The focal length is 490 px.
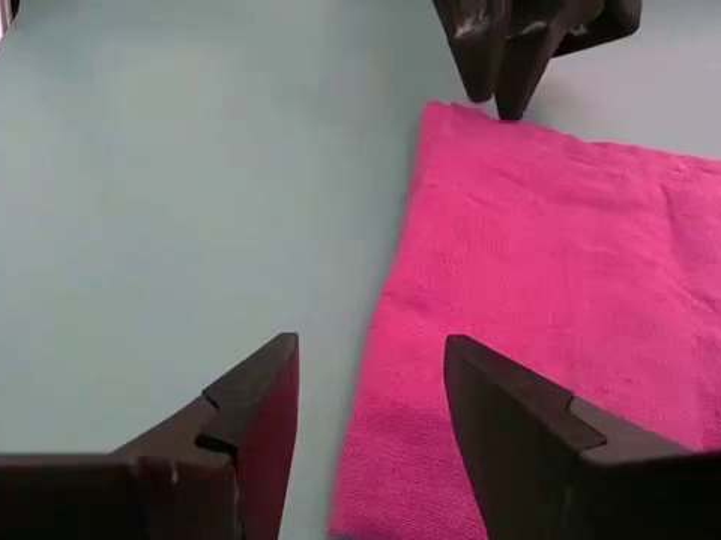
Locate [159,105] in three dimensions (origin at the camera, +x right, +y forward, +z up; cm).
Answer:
(-10.9, 25.5, 8.9)

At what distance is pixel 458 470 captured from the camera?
5.76 inches

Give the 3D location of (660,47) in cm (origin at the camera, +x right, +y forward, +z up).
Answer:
(26.4, 44.9, 19.7)

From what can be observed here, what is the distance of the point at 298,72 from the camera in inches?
11.94

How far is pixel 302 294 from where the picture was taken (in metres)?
0.188

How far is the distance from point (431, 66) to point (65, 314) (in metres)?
0.277

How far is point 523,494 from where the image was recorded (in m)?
0.074

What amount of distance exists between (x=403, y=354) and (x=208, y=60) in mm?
227

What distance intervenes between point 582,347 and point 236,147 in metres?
0.182

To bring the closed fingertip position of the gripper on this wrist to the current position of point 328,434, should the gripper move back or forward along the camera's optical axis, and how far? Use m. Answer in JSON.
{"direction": "forward", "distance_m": 0.040}

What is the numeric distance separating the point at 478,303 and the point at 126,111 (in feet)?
0.658

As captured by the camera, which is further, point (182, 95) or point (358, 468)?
point (182, 95)

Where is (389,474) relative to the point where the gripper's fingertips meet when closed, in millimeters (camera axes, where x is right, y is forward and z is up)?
(6, 32, -41)

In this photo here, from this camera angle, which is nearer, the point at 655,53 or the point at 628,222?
the point at 628,222

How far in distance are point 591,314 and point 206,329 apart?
0.495 ft

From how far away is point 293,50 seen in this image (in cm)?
32.0

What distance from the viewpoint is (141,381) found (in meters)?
0.149

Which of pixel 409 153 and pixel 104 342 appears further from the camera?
pixel 409 153

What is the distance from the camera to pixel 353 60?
12.78 inches

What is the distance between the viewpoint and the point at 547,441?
0.221 ft

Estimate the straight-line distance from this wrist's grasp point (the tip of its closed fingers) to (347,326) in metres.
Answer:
0.071

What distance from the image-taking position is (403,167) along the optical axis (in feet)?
0.845

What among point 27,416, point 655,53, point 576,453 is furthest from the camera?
point 655,53

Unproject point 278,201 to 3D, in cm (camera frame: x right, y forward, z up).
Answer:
(-3.8, 22.4, 3.2)

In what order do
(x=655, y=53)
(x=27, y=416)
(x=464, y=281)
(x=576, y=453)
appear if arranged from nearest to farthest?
(x=576, y=453)
(x=27, y=416)
(x=464, y=281)
(x=655, y=53)

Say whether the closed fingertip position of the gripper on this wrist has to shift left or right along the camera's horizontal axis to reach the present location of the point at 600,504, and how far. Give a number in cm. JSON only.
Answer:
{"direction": "right", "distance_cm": 2.5}

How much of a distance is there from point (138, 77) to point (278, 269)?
6.37 inches
